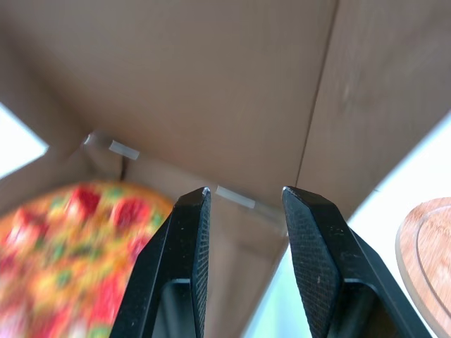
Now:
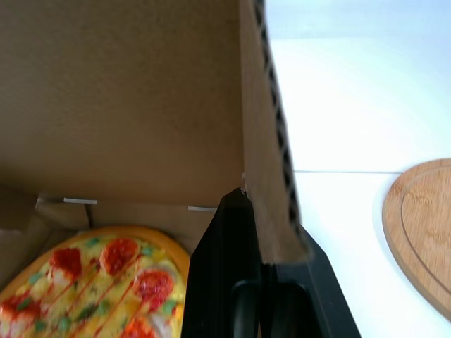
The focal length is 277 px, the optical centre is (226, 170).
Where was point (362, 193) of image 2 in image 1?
[379, 212]
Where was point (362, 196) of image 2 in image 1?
[379, 214]
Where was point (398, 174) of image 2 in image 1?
[420, 203]
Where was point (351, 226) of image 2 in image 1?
hidden
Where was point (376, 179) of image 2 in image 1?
[396, 203]
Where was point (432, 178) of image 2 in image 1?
out of view
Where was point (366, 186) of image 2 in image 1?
[385, 207]
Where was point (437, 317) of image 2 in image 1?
out of view
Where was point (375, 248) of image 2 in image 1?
hidden
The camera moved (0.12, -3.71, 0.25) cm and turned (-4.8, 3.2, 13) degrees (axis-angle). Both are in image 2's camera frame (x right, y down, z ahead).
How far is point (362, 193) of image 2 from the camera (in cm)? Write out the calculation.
Match in image 1: (379, 212)
Lens distortion: small
Without the rotation = (379, 212) rotated by (4.8, -3.2, -13) degrees = (362, 155)
Parallax in y = 155 - 193 = -38 px
Pixels from centre = 155 - 170 = -15 px
Depth = (focal length * move down - pixels from centre * move ahead) / parallax = (277 * (-3.71) - (-15) * 0.25) / (-38) = (-1027.67 - (-3.75)) / (-38) = -1023.92 / (-38) = 26.9 cm
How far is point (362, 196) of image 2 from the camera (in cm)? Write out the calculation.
Match in image 1: (379, 214)
Lens distortion: small
Without the rotation = (379, 214) rotated by (4.8, -3.2, -13) degrees = (362, 157)
Parallax in y = 157 - 196 = -39 px
Pixels from centre = 157 - 170 = -13 px
Depth = (focal length * move down - pixels from centre * move ahead) / parallax = (277 * (-3.71) - (-13) * 0.25) / (-39) = (-1027.67 - (-3.25)) / (-39) = -1024.42 / (-39) = 26.3 cm
